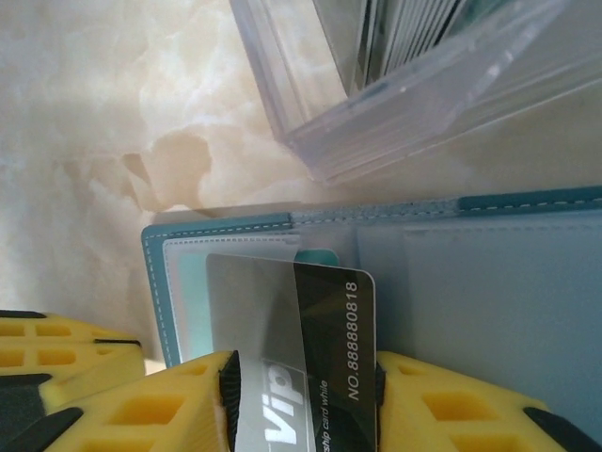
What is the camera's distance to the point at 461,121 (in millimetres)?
81

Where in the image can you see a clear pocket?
[245,273]

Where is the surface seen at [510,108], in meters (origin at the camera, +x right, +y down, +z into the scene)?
(0.044, -0.025, 0.077)

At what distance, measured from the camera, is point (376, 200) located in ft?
0.30

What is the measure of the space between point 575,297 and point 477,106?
0.04 m

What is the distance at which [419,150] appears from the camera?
0.09 m

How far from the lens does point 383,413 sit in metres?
0.08

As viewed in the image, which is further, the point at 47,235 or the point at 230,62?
the point at 47,235

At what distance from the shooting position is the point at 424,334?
92mm

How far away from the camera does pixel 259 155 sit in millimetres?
106

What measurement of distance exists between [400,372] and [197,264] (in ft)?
0.23

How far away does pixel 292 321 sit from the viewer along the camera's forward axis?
0.09m

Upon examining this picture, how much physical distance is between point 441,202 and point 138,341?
0.389ft

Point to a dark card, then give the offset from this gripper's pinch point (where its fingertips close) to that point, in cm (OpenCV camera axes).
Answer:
(329, 330), offset (0.6, -1.2, -0.7)

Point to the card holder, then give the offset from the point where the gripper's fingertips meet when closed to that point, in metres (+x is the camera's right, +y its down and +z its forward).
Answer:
(489, 311), offset (0.043, -0.017, -0.009)

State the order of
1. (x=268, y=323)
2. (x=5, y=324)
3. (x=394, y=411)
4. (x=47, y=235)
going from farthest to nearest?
(x=47, y=235) → (x=5, y=324) → (x=268, y=323) → (x=394, y=411)

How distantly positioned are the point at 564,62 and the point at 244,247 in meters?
0.09

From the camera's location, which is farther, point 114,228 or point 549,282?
point 114,228

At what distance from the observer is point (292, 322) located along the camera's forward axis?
0.09 meters

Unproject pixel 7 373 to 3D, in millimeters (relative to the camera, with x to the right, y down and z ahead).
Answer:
(-79, 38, 98)
